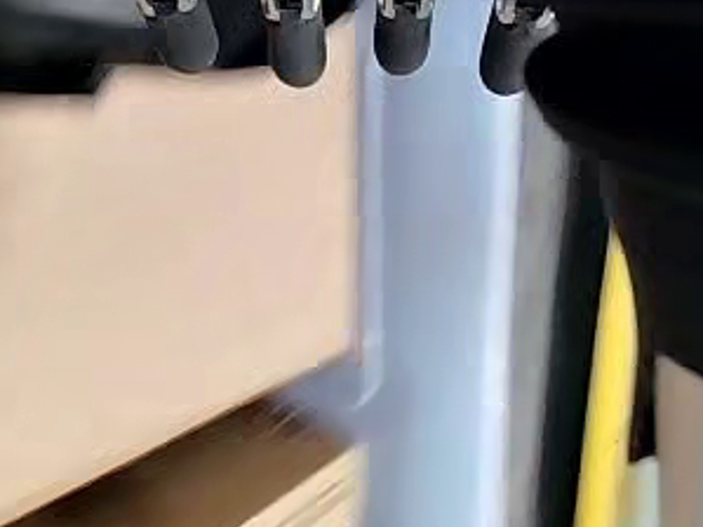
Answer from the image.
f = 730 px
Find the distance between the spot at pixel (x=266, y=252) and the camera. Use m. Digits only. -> 0.303
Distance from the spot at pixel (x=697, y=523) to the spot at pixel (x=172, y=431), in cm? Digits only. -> 24.2
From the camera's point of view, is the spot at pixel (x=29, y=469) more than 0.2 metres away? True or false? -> True.
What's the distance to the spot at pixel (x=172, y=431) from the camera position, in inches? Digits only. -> 11.4
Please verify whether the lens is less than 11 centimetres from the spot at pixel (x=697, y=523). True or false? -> True.
